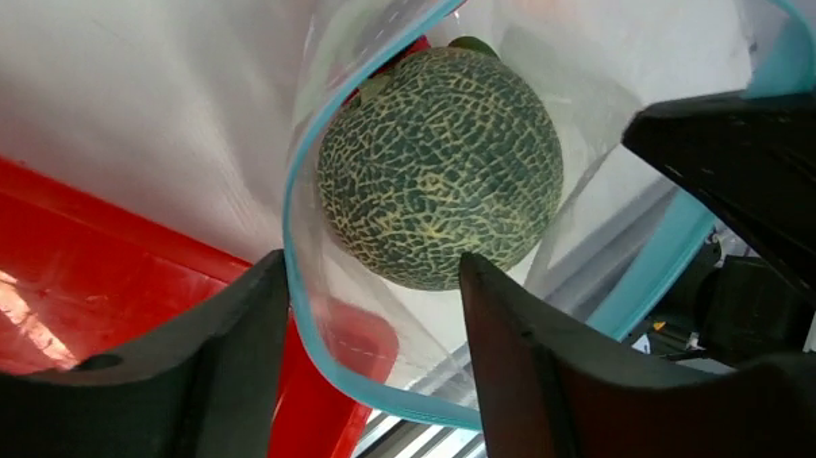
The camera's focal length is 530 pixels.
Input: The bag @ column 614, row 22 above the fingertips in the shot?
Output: Yes.
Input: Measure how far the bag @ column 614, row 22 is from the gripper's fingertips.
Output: 40.2 cm.
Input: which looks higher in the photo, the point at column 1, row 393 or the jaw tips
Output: The jaw tips.
